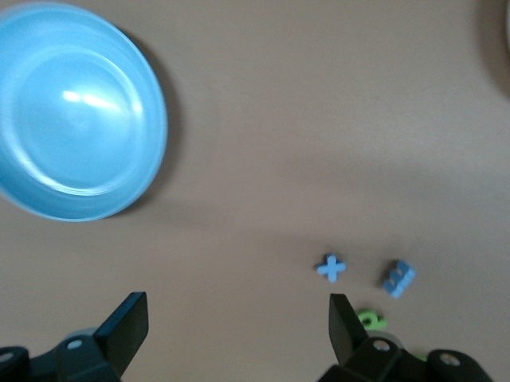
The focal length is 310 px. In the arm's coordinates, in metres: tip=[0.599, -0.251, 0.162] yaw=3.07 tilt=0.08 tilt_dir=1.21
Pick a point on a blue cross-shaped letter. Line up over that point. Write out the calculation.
Blue cross-shaped letter: at (331, 267)
Going straight down, the gripper lands at: (251, 226)
Offset right in the image ≈ 0.085 m
Offset up in the image ≈ -0.044 m
Image right, in the arm's axes = (cos(yaw), sin(yaw)) = (cos(3.07), sin(3.07)) = (-0.997, 0.072)
Image up, in the arm's axes = (-sin(yaw), cos(yaw)) = (-0.072, -0.997)
Move = offset right · image right + offset up · image up = 0.085 · (-0.997, 0.072) + (-0.044) · (-0.072, -0.997) = (-0.082, 0.050) m
New position = tip + move = (0.599, -0.251) + (-0.082, 0.050) = (0.517, -0.201) m
Distance to move = √((-0.082)² + 0.050²) = 0.096 m
Lined up before moving (within 0.02 m)? 0.096 ≥ 0.02, so no
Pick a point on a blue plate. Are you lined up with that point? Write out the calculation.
Blue plate: at (84, 113)
Going straight down, the gripper lands at: (251, 226)
Offset right in the image ≈ -0.164 m
Offset up in the image ≈ 0.122 m
Image right, in the arm's axes = (cos(yaw), sin(yaw)) = (cos(3.07), sin(3.07)) = (-0.997, 0.072)
Image up, in the arm's axes = (-sin(yaw), cos(yaw)) = (-0.072, -0.997)
Move = offset right · image right + offset up · image up = -0.164 · (-0.997, 0.072) + 0.122 · (-0.072, -0.997) = (0.155, -0.133) m
New position = tip + move = (0.599, -0.251) + (0.155, -0.133) = (0.754, -0.384) m
Distance to move = √(0.155² + (-0.133)²) = 0.204 m
Lined up (within 0.02 m)? 0.204 ≥ 0.02, so no
